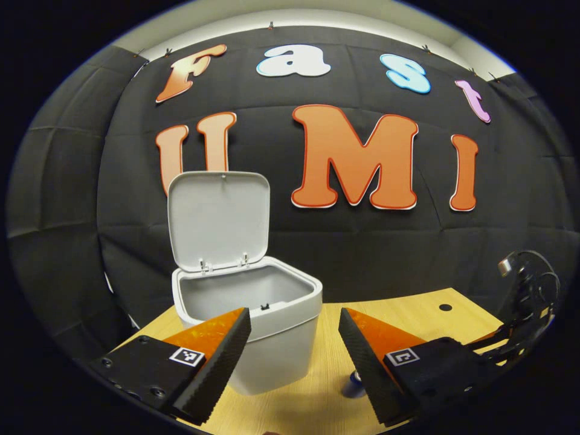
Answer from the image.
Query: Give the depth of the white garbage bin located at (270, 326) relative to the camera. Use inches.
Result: 8.3 inches
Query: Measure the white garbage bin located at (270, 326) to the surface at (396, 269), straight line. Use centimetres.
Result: 53.3 centimetres
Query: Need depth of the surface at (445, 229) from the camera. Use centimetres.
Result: 50.4 centimetres
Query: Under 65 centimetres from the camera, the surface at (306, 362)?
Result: yes
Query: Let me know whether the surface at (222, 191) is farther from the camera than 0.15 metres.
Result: yes
